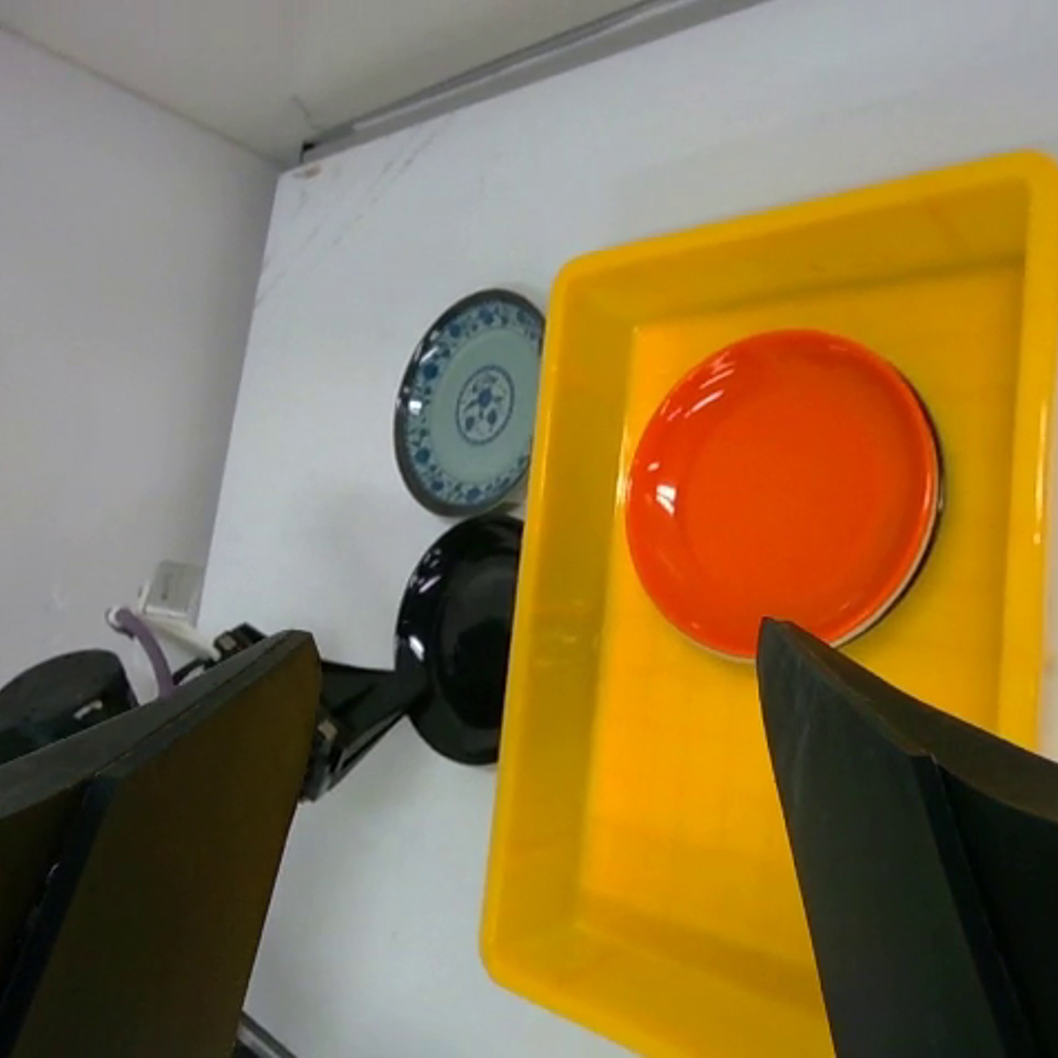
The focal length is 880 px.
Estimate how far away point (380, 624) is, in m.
0.62
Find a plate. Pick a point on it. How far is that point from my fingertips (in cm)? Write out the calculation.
Where the fingertips would meet: at (537, 646), depth ≈ 14.9 cm
Plate: at (466, 393), depth ≈ 59.2 cm
Forward = object depth - fingertip depth = 59.2 - 14.9 = 44.3 cm
Right of the fingertips ≈ -6.3 cm
Down from the fingertips ≈ -11.3 cm
Distance = sqrt(forward^2 + right^2 + down^2) = sqrt(44.3^2 + (-6.3)^2 + (-11.3)^2) = 46.2 cm
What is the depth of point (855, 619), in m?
0.36
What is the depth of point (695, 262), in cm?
42.6
